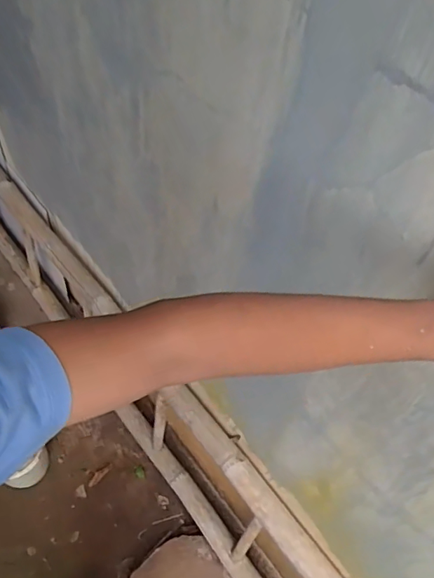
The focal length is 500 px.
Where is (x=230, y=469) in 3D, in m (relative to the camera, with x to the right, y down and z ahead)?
(0.032, 0.426, 1.149)

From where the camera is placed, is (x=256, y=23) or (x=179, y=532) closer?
(x=256, y=23)

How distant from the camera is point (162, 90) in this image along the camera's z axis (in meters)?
0.765

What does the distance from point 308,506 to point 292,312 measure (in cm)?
76.3

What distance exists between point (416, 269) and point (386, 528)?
0.497 meters

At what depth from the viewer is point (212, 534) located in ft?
4.478

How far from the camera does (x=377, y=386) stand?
68.7 centimetres

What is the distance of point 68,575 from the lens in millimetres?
1348

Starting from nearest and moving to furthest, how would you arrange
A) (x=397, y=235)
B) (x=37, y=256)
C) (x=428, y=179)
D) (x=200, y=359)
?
(x=200, y=359), (x=428, y=179), (x=397, y=235), (x=37, y=256)

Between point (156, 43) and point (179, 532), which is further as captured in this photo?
point (179, 532)

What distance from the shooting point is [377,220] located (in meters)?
0.575

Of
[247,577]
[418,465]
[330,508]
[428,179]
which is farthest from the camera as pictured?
[247,577]

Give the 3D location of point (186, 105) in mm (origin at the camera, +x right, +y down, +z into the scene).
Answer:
(-46, -234, 730)

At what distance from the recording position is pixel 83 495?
4.938 ft

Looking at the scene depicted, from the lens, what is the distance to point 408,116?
1.618 feet

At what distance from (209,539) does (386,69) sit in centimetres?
125.7

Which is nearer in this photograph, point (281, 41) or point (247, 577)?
point (281, 41)

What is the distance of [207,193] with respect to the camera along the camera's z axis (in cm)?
83.1

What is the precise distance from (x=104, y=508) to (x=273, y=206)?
1182mm

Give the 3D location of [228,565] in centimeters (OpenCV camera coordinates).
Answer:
(3.8, 78.0, 132.1)

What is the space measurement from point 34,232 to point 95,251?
0.810 feet

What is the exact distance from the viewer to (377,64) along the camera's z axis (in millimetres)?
492

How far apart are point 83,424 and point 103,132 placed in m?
1.003
